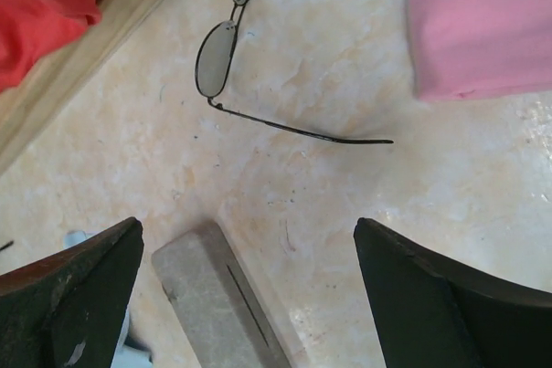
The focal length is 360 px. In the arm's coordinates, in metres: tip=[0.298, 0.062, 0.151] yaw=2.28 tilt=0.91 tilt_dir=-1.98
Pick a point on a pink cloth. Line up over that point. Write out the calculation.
Pink cloth: pixel (483, 35)
Going straight down, the gripper lands at: (344, 190)
Offset right in the picture ≈ 0.085 m
Offset up in the picture ≈ 0.096 m
Picture right, in the arm's axes = (cos(yaw), sin(yaw)) = (cos(2.28), sin(2.28)) = (-0.651, 0.759)
Picture up, in the arm's axes = (-sin(yaw), cos(yaw)) = (-0.759, -0.651)
Move = offset right × picture right + offset up × picture up = 0.085 × (-0.651, 0.759) + 0.096 × (-0.759, -0.651) = (-0.128, 0.002) m
Goal = tip + move = (0.298, 0.062) + (-0.128, 0.002) = (0.170, 0.064) m
Length of the move = √((-0.128)² + 0.002²) = 0.128 m
Lined up before the move (within 0.02 m)? 0.128 ≥ 0.02, so no
